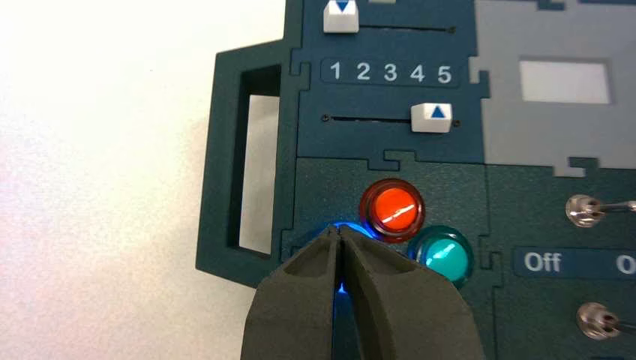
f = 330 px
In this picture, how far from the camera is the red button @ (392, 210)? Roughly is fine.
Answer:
0.16 m from the camera.
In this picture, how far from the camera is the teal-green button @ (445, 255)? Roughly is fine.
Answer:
0.15 m from the camera.
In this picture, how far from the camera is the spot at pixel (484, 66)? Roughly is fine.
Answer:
0.18 m from the camera.
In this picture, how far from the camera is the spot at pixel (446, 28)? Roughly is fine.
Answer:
0.19 m from the camera.
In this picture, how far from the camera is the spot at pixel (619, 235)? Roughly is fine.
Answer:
0.17 m from the camera.
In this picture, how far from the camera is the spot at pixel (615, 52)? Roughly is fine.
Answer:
0.19 m from the camera.
